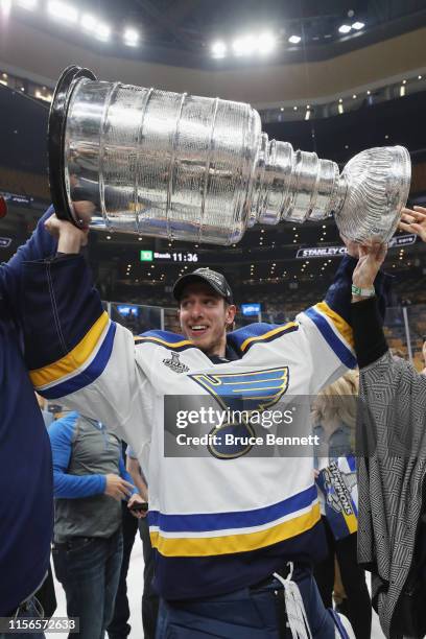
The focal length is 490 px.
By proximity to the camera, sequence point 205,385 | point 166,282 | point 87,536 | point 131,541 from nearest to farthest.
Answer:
point 205,385
point 87,536
point 131,541
point 166,282

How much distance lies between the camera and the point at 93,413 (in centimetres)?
99

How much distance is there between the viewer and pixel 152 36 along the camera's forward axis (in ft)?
40.1

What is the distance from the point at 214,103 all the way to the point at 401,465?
851 millimetres

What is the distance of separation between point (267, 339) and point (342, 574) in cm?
142

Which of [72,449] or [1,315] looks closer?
[1,315]

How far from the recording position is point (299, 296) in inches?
673

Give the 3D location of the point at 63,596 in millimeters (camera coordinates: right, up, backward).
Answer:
(-866, -1603, -2857)

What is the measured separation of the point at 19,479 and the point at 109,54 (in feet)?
42.2

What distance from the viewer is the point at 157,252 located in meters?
15.1

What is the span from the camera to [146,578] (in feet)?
6.90

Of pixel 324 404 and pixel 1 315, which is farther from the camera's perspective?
pixel 324 404

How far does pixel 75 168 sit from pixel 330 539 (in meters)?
1.88

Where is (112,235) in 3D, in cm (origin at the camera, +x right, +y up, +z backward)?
(-318, 265, -1560)

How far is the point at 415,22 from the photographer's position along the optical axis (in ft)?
35.4

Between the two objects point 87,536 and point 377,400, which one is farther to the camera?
point 87,536

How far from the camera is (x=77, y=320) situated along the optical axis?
893mm

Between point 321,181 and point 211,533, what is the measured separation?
691 mm

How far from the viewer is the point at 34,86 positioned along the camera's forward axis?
11.1 metres

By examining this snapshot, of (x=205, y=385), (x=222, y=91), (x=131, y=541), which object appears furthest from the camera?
(x=222, y=91)

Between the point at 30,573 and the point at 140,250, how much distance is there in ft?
49.8

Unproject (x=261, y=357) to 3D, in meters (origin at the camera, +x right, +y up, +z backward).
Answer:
(0.11, -0.09, -1.12)

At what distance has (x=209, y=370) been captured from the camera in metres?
1.08
